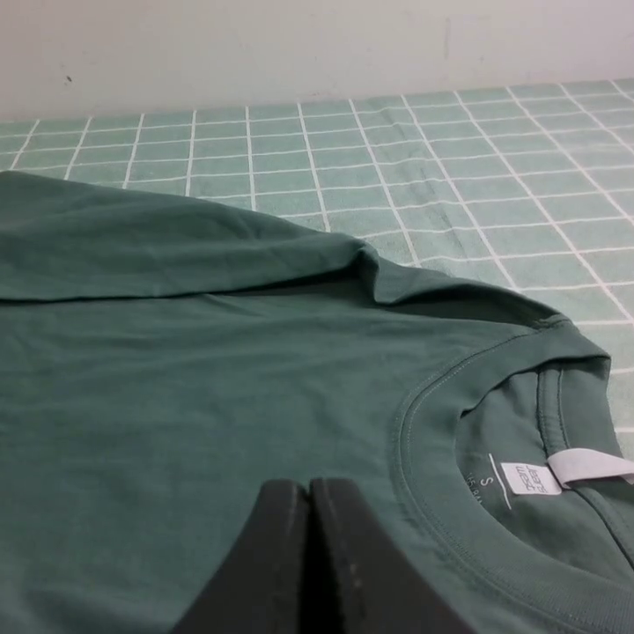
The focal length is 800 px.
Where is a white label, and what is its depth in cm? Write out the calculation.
Position in the image: (530, 478)
Opposite edges: (506, 478), (554, 479)
Size in the image = √((554 − 506)² + (479 − 478)²) = 48 px
Real size ≈ 1.9 cm
Depth = focal length × real size / size in the image = 800 × 1.9 / 48 = 31.7 cm
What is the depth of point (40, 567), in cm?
30.6
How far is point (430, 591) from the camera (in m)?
0.084
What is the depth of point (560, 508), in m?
0.309
